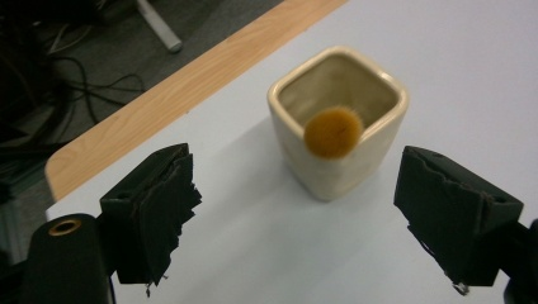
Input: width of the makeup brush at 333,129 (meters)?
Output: 0.028m
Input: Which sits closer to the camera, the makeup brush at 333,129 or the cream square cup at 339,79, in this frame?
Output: The makeup brush
